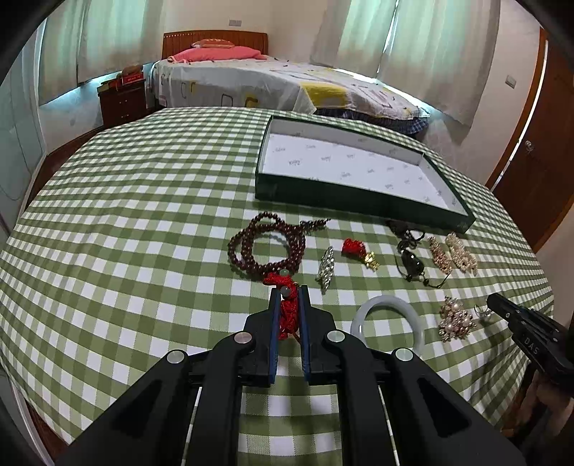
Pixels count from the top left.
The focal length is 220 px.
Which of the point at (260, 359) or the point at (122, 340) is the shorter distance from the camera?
the point at (260, 359)

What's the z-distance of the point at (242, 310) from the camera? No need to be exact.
6in

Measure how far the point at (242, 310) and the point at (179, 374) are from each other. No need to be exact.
4in

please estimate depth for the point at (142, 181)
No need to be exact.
9in

